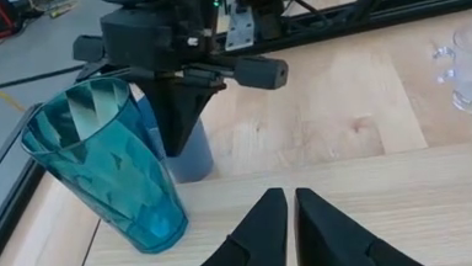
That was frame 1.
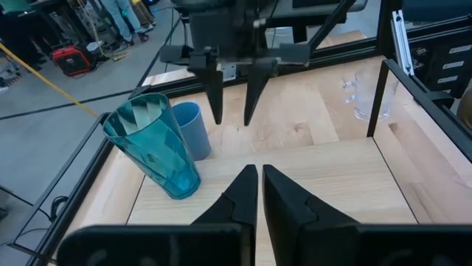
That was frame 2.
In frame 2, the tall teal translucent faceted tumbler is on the left.
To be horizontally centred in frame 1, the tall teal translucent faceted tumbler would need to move right.
